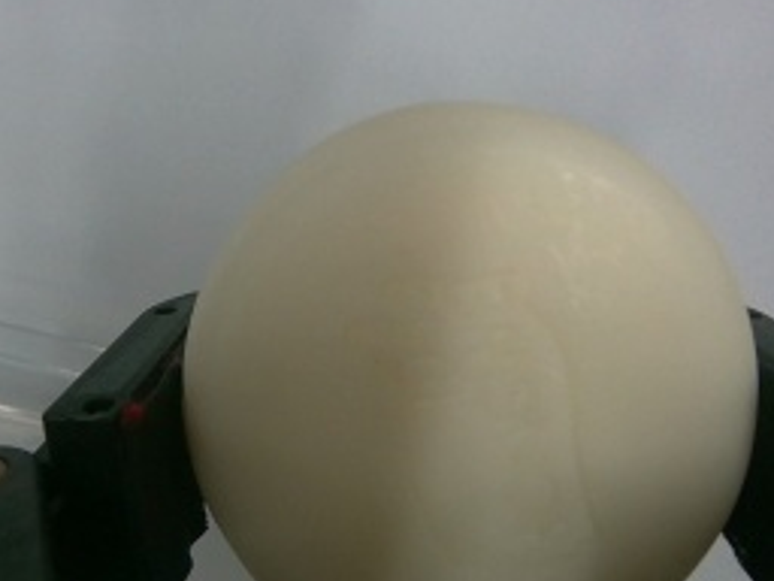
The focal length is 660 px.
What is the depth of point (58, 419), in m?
0.068
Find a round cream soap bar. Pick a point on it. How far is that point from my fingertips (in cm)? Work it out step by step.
Where the fingertips would meet: at (443, 358), depth: about 11.4 cm
Round cream soap bar: at (473, 358), depth: about 6.8 cm
Forward = object depth - fingertip depth = 6.8 - 11.4 = -4.6 cm
Right of the fingertips: about -0.1 cm
Down from the fingertips: about -0.3 cm
Total distance = sqrt(forward^2 + right^2 + down^2) = sqrt((-4.6)^2 + (-0.1)^2 + (-0.3)^2) = 4.6 cm
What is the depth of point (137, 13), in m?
0.135
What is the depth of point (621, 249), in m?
0.068
